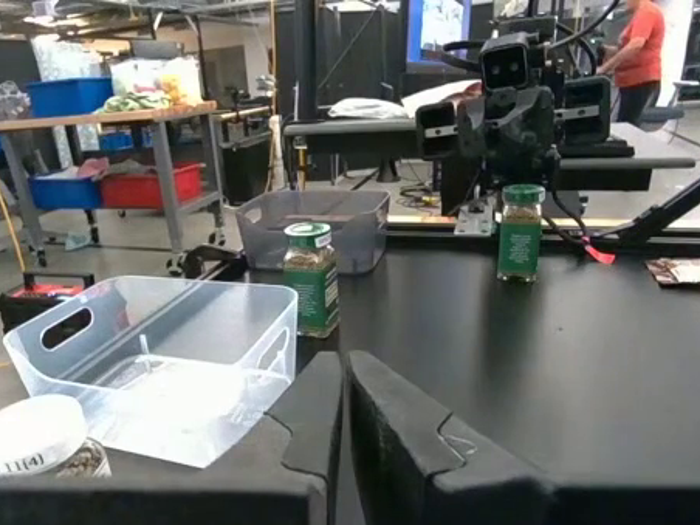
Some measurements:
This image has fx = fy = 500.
How far must the end effector travel sideways and vertically to aim directly at the white lid seen at (30, 435) in millimetres? Answer: Adjust 125 mm left and 79 mm down.
In which lateral direction, left or right, does the box seen at (166, 349) sit relative to the gripper? Answer: Hmm, left.
How far off is the green-lidded jar seen at (308, 262) from the hand's fingertips in millimetres? Answer: The gap is 367 mm.
The box seen at (166, 349) — depth in millimetres? Answer: I'd estimate 482 mm.
